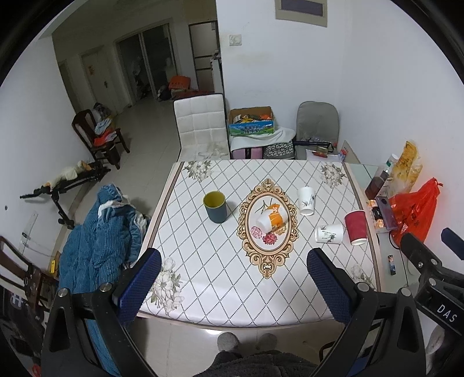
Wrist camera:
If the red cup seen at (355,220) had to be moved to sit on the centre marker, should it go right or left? left
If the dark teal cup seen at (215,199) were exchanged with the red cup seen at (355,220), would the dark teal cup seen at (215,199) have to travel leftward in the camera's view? no
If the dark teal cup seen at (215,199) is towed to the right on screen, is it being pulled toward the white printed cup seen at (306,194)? yes
